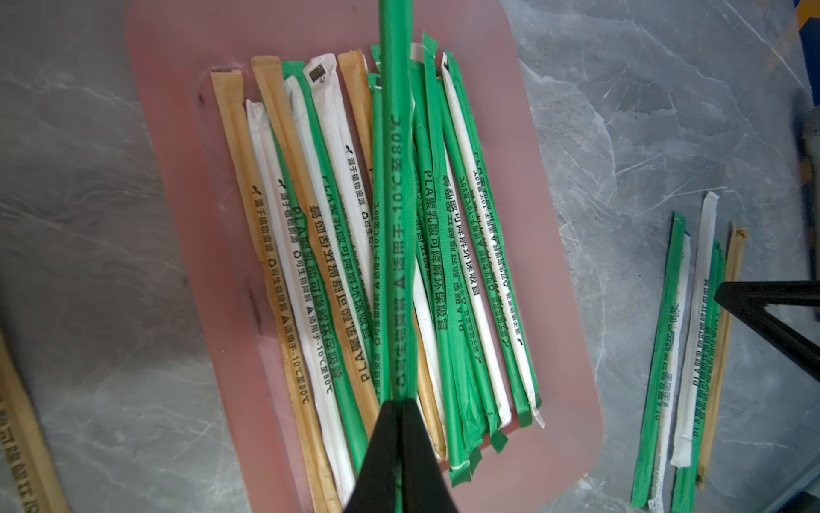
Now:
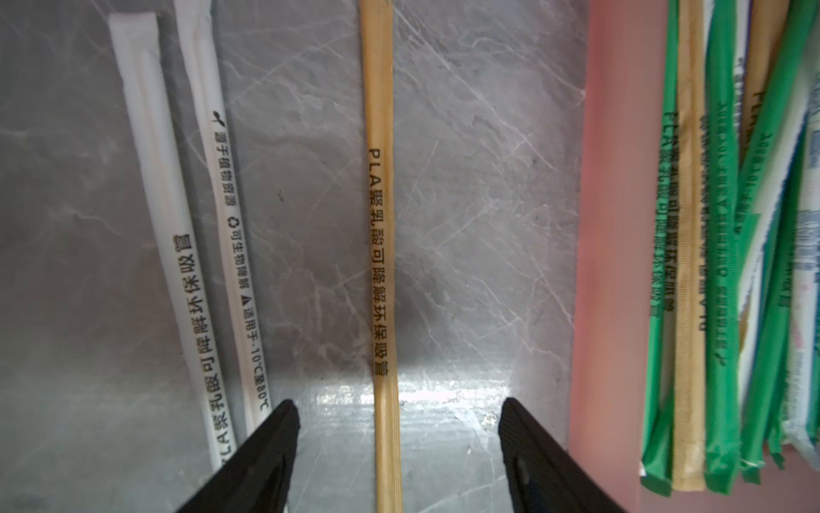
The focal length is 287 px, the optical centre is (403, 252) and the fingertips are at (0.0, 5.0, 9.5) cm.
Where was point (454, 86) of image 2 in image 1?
[71, 243]
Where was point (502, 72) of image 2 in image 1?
[125, 215]
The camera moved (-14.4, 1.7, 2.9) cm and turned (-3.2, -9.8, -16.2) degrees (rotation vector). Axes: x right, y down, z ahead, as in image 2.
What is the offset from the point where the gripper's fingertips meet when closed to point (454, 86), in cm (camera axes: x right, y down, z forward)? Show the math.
In image 1: (71, 243)
Lens distortion: small
Corrected for the turn = (71, 243) rotated by (3.2, 9.8, 16.2) degrees = (179, 157)
Shift in x = 179 − 454 = -275 px
Pixels from centre = 179 − 403 = -224 px
Depth = (focal length × move right − pixels from centre × move ahead) / shift = (287 × (-14.4) − (-224) × 2.9) / (-275) = (-4132.8 − (-649.6)) / (-275) = -3483.2 / (-275) = 12.7 cm
Right of the camera ≈ 2.3 cm
Down from the camera ≈ -6.9 cm
From the fingertips = (right, down, depth) − fingertips = (2.3, -6.9, 12.7) − (0.0, 5.0, 9.5) = (2.3, -11.9, 3.2) cm
If I closed now, would that point be between the fingertips? no
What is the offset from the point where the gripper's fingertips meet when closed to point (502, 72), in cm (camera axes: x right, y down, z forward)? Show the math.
In image 1: (125, 215)
Lens distortion: small
Corrected for the turn = (125, 215) rotated by (3.2, 9.8, 16.2) degrees = (224, 143)
Shift in x = 224 − 502 = -278 px
Pixels from centre = 224 − 403 = -179 px
Depth = (focal length × move right − pixels from centre × move ahead) / shift = (287 × (-14.4) − (-179) × 2.9) / (-278) = (-4132.8 − (-519.1)) / (-278) = -3613.7 / (-278) = 13.0 cm
Right of the camera ≈ 4.5 cm
Down from the camera ≈ -7.6 cm
From the fingertips = (right, down, depth) − fingertips = (4.5, -7.6, 13.0) − (0.0, 5.0, 9.5) = (4.5, -12.6, 3.5) cm
If I closed now, would that point be between the fingertips? no
